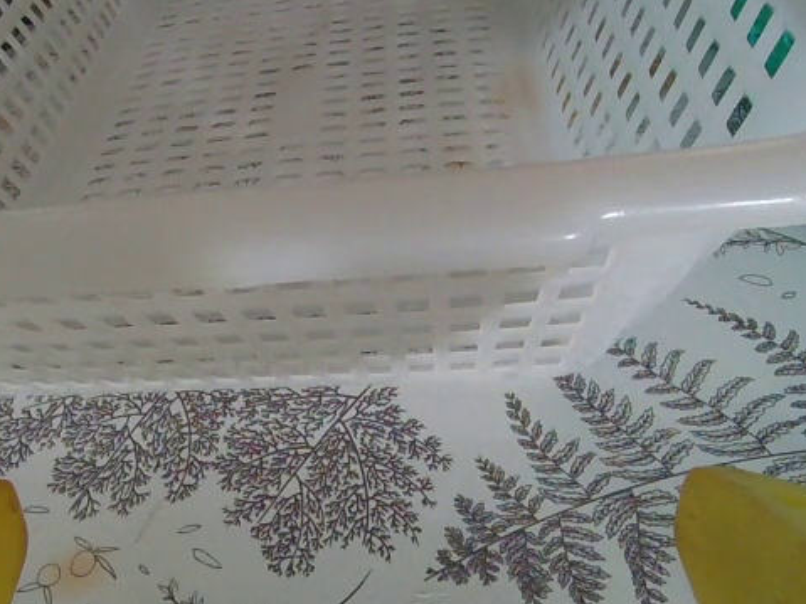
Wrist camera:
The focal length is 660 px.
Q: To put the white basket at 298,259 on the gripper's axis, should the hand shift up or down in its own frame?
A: Up.
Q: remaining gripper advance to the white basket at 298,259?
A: ~1.1 centimetres.
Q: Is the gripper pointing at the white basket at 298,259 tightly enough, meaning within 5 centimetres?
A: Yes.
